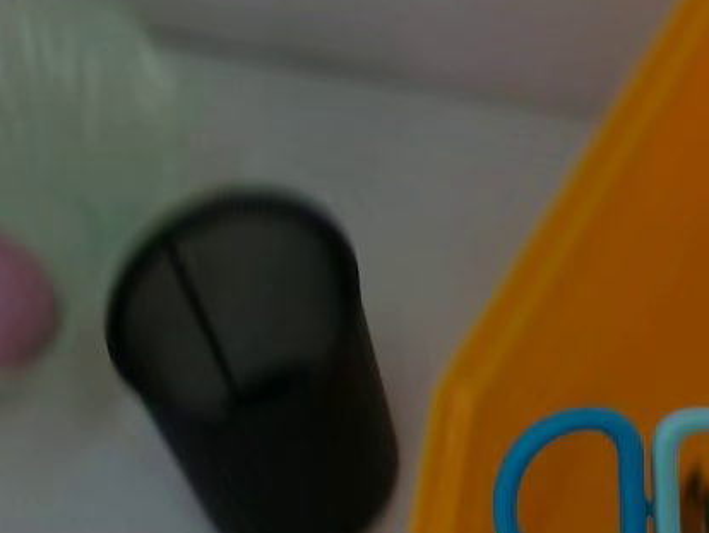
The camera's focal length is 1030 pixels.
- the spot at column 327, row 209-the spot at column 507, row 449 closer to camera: spot at column 507, row 449
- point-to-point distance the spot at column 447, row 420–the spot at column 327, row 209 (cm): 23.0
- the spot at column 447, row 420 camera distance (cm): 28.9
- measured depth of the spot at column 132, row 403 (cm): 45.1
